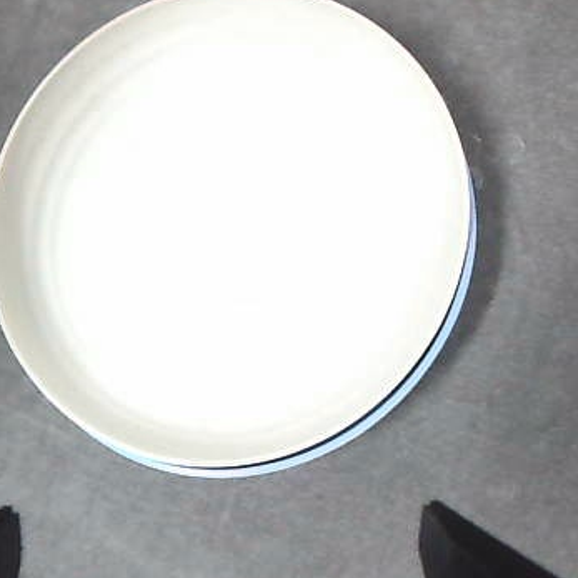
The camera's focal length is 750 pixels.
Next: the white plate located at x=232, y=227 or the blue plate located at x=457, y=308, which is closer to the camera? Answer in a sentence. The white plate located at x=232, y=227 and the blue plate located at x=457, y=308 differ in depth, and the closer of them is the blue plate.
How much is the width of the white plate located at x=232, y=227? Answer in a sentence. In reality, the white plate located at x=232, y=227 is 8.1 inches wide.
